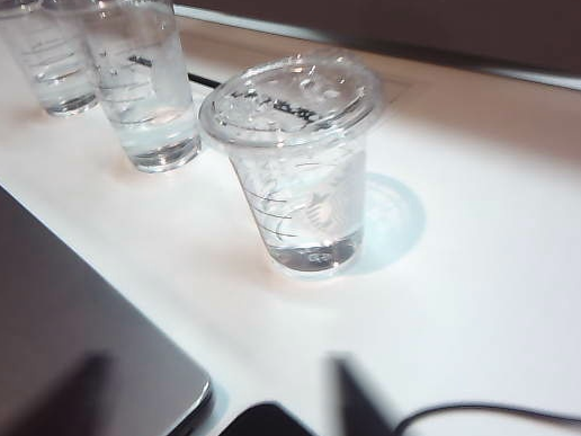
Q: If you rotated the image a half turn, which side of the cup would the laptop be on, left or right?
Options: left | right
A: right
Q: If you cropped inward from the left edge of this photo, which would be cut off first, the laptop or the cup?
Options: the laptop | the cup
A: the laptop
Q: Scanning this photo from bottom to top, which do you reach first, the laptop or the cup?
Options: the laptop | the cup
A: the laptop
